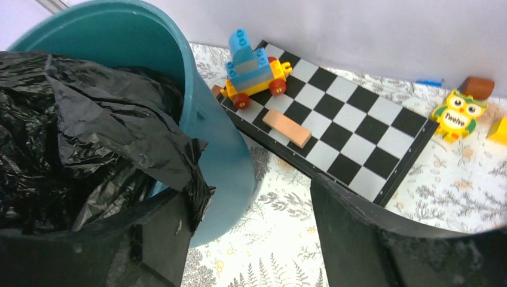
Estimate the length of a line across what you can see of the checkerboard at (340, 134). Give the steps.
True size ≈ 25.1 cm
Endpoints: (257, 94), (409, 167)
Apparent size = √((409 − 257)² + (167 − 94)²) = 169 px
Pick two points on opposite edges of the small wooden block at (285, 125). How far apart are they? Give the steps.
True size ≈ 7.8 cm
Endpoints: (267, 113), (307, 141)
Apparent size = √((307 − 267)² + (141 − 113)²) = 49 px
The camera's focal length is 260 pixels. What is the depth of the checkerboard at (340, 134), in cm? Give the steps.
Depth = focal length × true size ÷ apparent size = 260 × 25.1 ÷ 169 = 38.6 cm
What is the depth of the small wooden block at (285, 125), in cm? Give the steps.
Depth = focal length × true size ÷ apparent size = 260 × 7.8 ÷ 49 = 41.4 cm
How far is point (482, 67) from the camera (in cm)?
34.6
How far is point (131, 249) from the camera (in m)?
0.070
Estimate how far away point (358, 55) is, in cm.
41.4
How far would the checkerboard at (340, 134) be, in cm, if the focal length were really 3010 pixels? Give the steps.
Depth = focal length × true size ÷ apparent size = 3010 × 25.1 ÷ 169 = 447.0 cm
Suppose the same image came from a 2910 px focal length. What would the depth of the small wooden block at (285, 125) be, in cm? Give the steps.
Depth = focal length × true size ÷ apparent size = 2910 × 7.8 ÷ 49 = 463.2 cm
